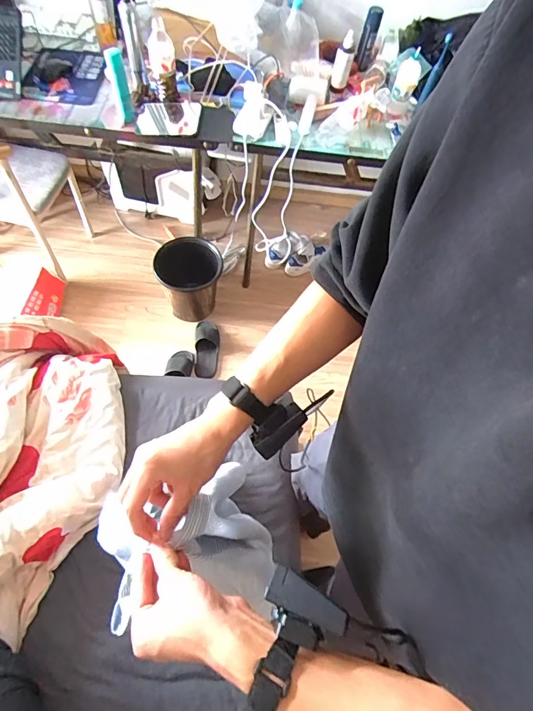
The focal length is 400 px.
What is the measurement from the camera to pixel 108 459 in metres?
1.004

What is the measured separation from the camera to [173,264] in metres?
1.505

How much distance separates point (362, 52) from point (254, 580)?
1.573 meters

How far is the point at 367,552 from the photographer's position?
475 mm

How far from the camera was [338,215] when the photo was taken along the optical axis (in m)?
2.082

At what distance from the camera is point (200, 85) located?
121.9cm

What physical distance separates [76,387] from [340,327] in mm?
831

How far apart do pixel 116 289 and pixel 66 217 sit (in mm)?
544

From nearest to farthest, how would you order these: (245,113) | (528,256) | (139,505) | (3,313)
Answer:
(528,256) < (139,505) < (245,113) < (3,313)

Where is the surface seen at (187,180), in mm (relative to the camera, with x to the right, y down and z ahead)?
(-340, -753, 1684)

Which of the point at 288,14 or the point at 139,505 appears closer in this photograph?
the point at 139,505

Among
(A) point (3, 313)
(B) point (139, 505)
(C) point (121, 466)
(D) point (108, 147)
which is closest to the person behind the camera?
(B) point (139, 505)

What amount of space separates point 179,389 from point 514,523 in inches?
38.68

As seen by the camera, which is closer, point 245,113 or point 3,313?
point 245,113

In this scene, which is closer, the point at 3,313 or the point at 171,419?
the point at 171,419

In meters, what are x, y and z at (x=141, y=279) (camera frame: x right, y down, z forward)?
(-0.568, -0.349, 1.783)

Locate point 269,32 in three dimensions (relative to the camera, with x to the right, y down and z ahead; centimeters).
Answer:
(0.9, -106.8, 128.3)

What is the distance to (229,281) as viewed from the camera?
1.846 m

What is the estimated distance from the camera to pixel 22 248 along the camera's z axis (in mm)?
1854

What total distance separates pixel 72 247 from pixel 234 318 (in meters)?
0.849

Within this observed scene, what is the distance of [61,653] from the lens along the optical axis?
821 mm

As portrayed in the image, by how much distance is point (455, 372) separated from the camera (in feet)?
1.001

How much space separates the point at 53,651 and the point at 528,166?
1.086 meters
